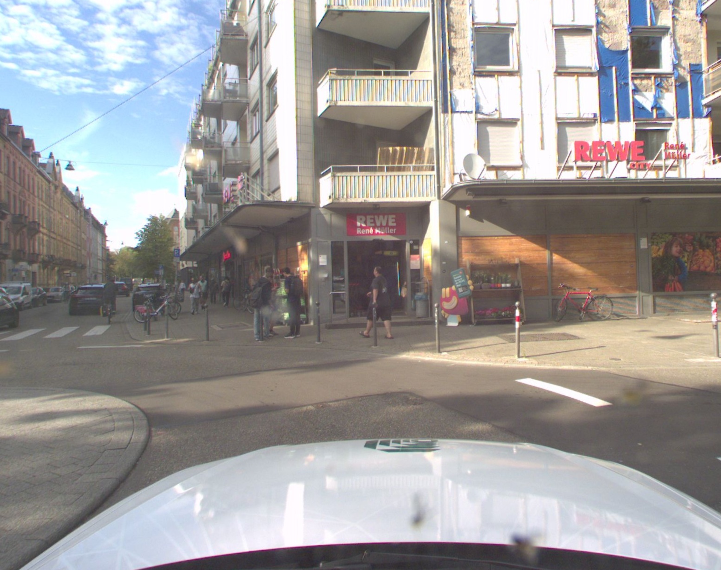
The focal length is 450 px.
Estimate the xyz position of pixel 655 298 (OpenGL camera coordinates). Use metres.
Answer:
(8.70, -0.39, -12.67)

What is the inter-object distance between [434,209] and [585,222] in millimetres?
4423

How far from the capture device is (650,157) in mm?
12771

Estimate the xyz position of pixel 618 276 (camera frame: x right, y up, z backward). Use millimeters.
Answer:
(7566, 244, -12643)

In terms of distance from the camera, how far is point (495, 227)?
41.5 ft

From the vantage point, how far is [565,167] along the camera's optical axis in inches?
495

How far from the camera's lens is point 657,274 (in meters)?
12.6

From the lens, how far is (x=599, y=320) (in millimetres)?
12043

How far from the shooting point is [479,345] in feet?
29.6

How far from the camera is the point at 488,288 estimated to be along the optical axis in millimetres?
12237

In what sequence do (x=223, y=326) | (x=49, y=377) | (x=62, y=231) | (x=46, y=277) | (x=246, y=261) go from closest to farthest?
(x=49, y=377) < (x=223, y=326) < (x=246, y=261) < (x=46, y=277) < (x=62, y=231)

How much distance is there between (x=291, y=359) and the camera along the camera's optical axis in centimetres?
868

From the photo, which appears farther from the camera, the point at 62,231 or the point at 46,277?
the point at 62,231

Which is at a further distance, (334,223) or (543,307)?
(334,223)

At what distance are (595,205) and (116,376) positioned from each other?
40.7 feet

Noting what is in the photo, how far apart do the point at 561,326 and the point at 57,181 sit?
8210 centimetres

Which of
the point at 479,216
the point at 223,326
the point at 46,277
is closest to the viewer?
the point at 479,216

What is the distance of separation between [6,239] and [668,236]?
55.5m

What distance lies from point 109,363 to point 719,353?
35.8ft

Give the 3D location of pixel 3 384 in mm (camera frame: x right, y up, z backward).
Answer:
(-5344, -1466, -7344)

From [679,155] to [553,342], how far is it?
642 centimetres

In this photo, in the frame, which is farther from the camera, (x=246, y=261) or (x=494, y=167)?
(x=246, y=261)

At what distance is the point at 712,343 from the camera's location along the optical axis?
817cm
